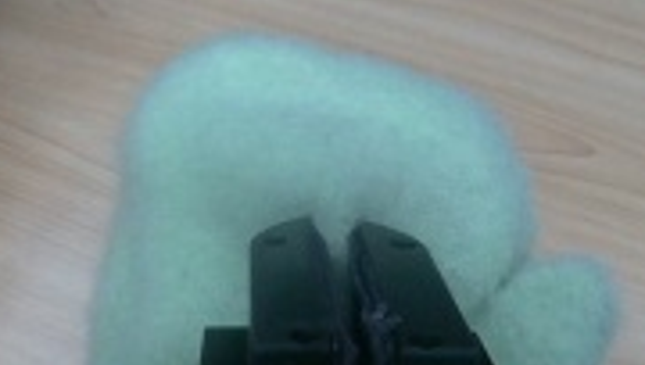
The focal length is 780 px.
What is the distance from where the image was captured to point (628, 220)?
264 mm

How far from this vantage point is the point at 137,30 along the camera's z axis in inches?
11.98

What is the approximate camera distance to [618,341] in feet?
0.770

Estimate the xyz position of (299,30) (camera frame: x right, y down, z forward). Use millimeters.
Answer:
(-10, -58, 309)

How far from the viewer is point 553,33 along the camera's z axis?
317 millimetres

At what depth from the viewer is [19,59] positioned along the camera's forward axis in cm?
29.1

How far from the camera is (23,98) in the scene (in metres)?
0.279

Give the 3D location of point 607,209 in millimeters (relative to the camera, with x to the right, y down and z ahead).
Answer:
(93, 10, 266)

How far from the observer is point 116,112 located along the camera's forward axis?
0.911ft

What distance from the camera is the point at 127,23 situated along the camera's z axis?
0.307 m

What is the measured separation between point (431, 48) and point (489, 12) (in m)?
0.032

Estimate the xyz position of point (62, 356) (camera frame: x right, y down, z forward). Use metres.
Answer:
(-0.076, 0.051, 0.219)

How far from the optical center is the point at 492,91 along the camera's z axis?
29.6 centimetres
